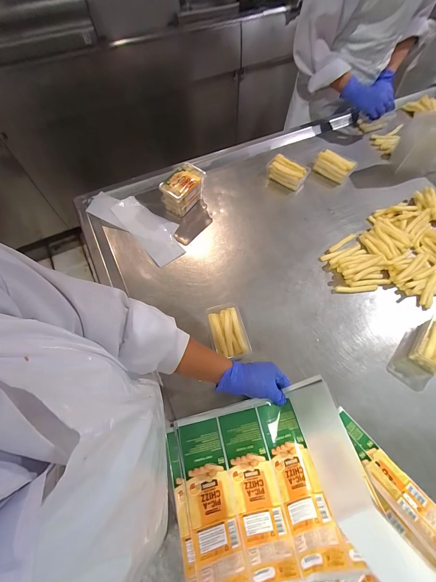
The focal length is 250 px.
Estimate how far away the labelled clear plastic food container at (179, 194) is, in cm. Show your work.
Edge pixels: (204, 171), (166, 210)
True size: about 15.2 cm
Size in pixels = sqrt((204 - 166)^2 + (210 - 171)^2) = 54 px
Distance = focal length * true size / size in pixels = 250 * 15.2 / 54 = 70.4 cm
